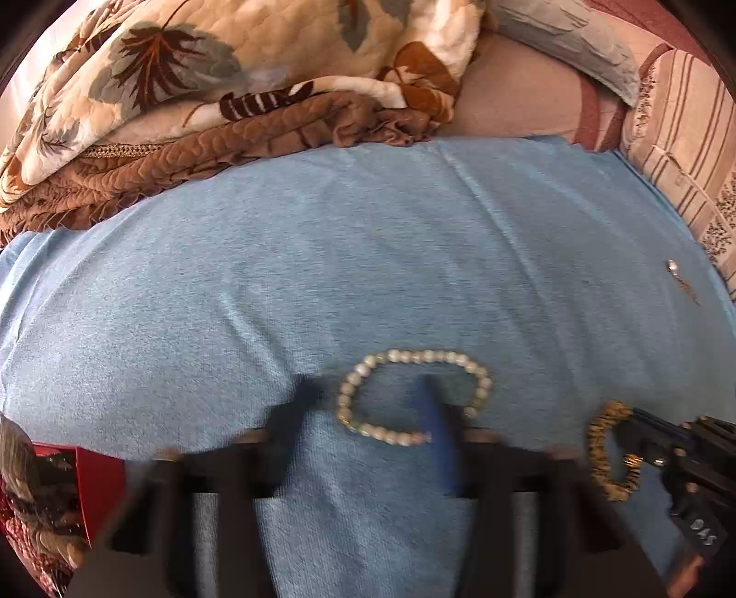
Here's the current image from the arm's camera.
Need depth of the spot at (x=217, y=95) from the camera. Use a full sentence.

From the viewpoint of this photo, the spot at (x=217, y=95) is 0.17 metres away.

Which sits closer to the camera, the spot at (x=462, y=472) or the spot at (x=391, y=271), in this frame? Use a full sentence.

Out of the spot at (x=462, y=472) and the spot at (x=391, y=271), closest to the camera is the spot at (x=462, y=472).

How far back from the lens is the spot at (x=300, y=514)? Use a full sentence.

Relative to the camera, the spot at (x=300, y=514) sits at a depth of 0.09 metres.

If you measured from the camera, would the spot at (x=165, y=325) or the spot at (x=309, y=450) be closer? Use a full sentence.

Of the spot at (x=165, y=325) and the spot at (x=309, y=450), the camera is closer to the spot at (x=309, y=450).

